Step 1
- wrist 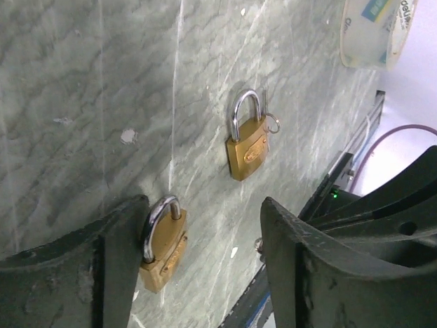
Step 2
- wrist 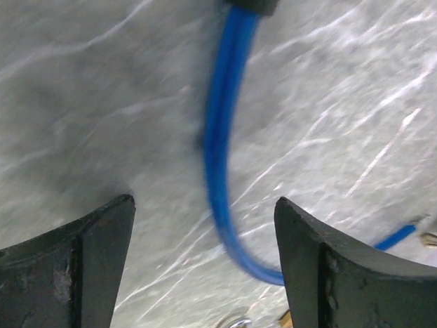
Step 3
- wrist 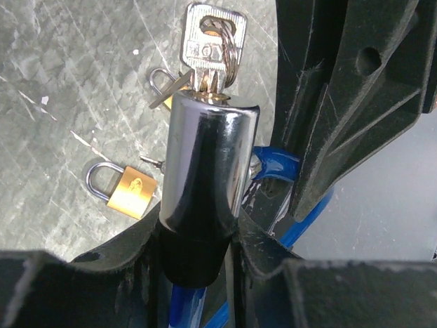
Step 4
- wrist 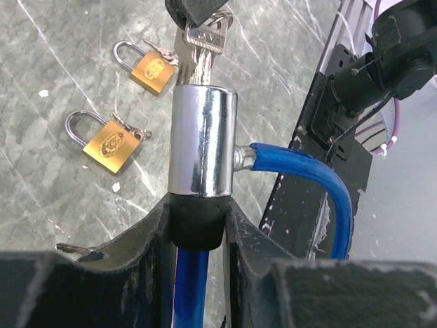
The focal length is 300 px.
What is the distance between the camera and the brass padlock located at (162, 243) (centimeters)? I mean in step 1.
15.4 centimetres
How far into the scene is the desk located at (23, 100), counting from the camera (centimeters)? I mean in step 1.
9.6 centimetres
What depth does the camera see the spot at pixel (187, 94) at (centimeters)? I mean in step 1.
15.5 centimetres
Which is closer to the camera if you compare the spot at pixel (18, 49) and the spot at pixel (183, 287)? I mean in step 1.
the spot at pixel (18, 49)
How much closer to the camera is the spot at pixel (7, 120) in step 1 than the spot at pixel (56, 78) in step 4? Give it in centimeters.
15.6 centimetres
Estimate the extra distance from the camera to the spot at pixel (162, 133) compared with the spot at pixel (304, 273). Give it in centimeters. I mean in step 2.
4.0 centimetres
